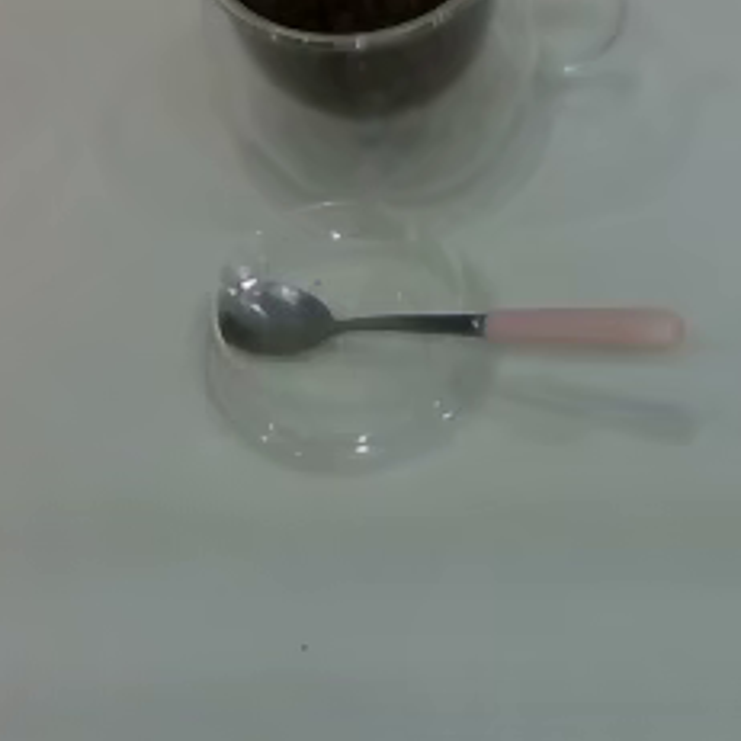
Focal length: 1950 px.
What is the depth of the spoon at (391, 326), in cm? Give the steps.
Real span ~ 13.5 cm
Edges: (216, 312), (673, 349)
Apparent span = sqrt((673 - 216)**2 + (349 - 312)**2) = 458 px
Distance from the camera = focal length * real span / apparent span = 1950 * 13.5 / 458 = 57.5 cm
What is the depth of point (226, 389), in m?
0.574
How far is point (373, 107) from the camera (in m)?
0.569
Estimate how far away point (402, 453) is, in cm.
56.1
